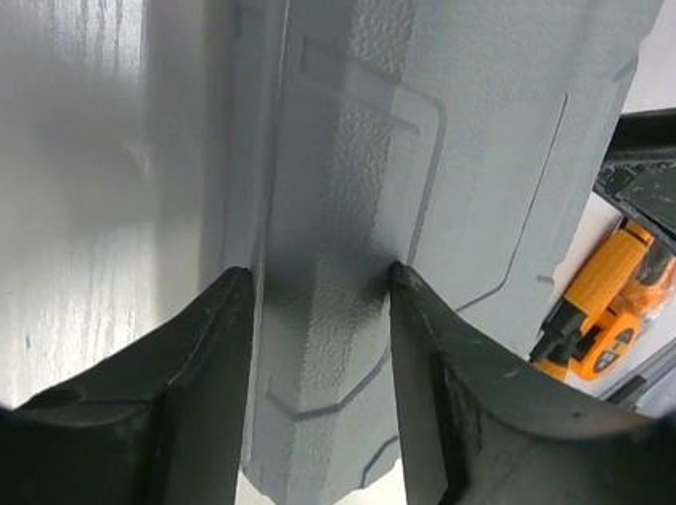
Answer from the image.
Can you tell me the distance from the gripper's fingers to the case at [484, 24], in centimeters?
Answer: 6.9 cm from the fingertips.
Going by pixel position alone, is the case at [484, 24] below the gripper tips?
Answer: No.
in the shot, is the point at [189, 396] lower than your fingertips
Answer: Yes.
